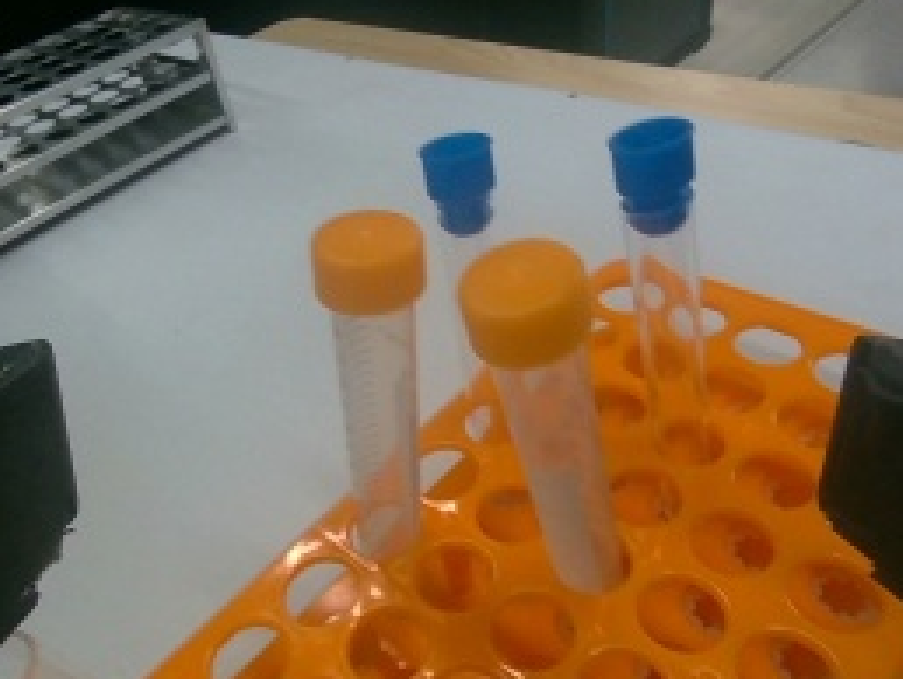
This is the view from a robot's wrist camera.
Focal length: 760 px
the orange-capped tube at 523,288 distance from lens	118 millimeters
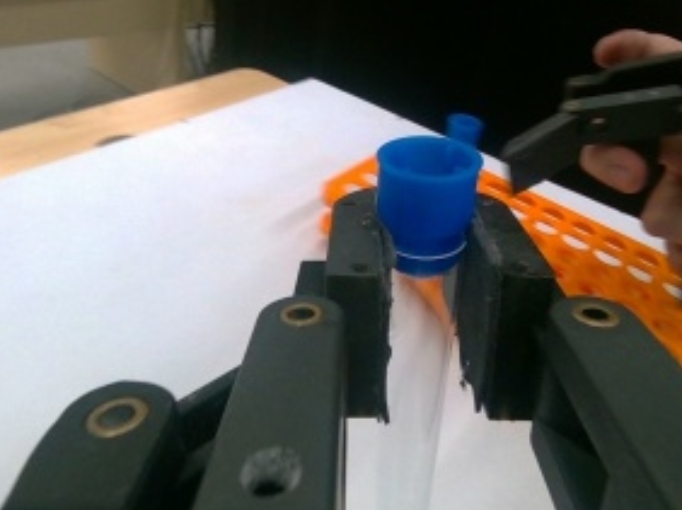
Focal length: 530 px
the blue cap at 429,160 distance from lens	104 millimeters
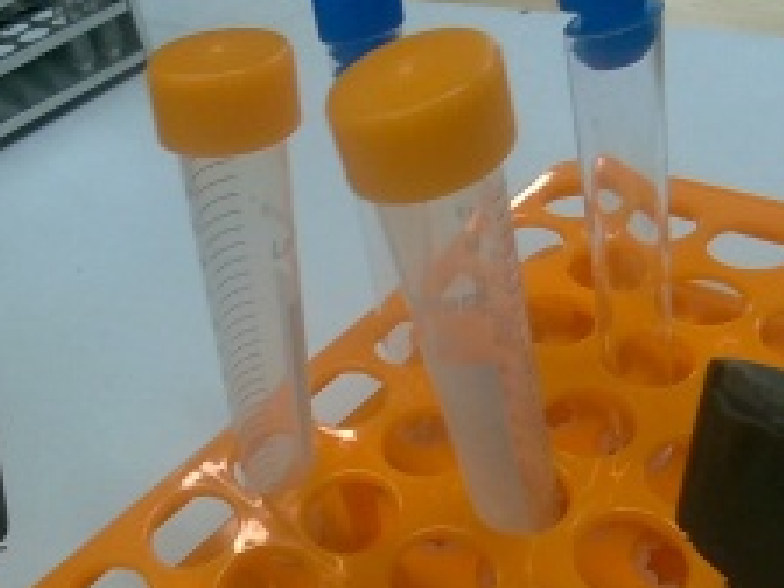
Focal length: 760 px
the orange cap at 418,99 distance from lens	81 millimeters
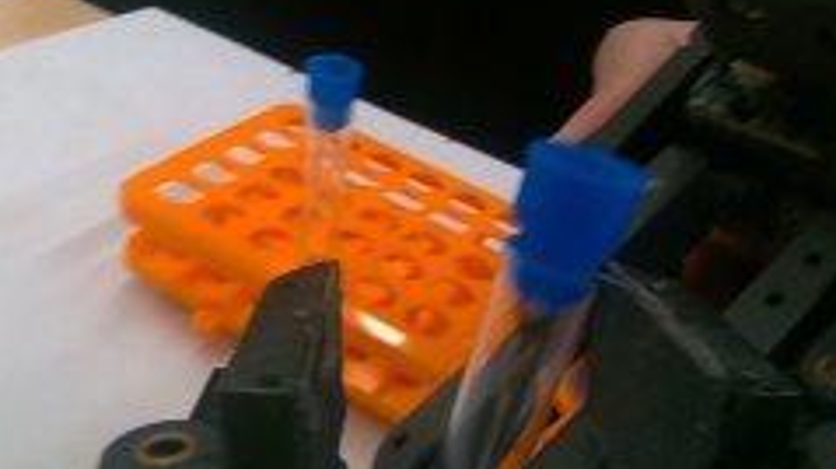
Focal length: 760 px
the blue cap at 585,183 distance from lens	94 millimeters
